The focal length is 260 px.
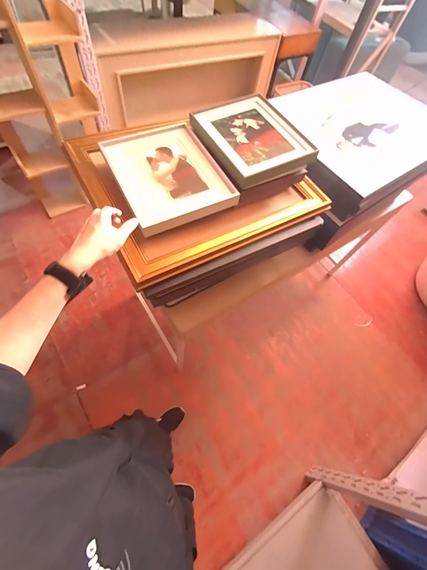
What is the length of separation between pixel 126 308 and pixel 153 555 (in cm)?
139.5

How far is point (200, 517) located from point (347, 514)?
2.102 ft

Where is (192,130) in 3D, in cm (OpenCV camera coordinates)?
(-5.9, -42.6, 71.4)

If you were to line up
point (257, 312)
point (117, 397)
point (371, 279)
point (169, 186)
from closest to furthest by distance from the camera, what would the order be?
point (169, 186) < point (117, 397) < point (257, 312) < point (371, 279)

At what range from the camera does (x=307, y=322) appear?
1.703 meters

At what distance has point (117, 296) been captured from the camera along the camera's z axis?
1.731m

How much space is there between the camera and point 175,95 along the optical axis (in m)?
2.123

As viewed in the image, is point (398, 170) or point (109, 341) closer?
point (398, 170)

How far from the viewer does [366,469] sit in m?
1.300

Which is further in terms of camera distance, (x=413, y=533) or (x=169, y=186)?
(x=413, y=533)

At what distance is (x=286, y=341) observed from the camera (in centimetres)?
161.6

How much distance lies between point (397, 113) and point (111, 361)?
1.788 metres

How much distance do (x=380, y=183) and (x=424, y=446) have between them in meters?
1.249

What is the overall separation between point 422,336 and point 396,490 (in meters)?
1.149

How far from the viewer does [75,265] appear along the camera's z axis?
0.399m

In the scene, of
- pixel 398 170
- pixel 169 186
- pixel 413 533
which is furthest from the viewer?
pixel 413 533

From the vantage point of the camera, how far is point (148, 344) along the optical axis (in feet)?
5.175

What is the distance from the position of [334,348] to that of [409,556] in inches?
35.08

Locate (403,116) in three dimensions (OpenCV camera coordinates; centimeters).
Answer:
(73.9, -65.8, 101.2)

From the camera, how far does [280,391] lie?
1486 mm

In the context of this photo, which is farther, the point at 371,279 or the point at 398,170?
the point at 371,279

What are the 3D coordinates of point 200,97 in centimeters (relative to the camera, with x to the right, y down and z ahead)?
(-11.2, -161.1, 223.4)

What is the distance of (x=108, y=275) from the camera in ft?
5.797
